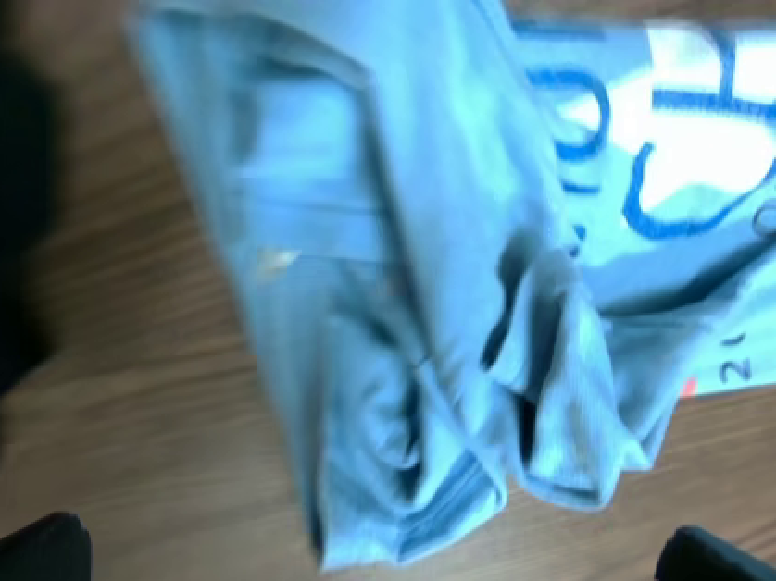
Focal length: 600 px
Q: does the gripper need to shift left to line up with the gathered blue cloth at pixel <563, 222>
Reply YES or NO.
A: NO.
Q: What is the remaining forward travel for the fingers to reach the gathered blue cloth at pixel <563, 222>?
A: Around 12.2 cm.
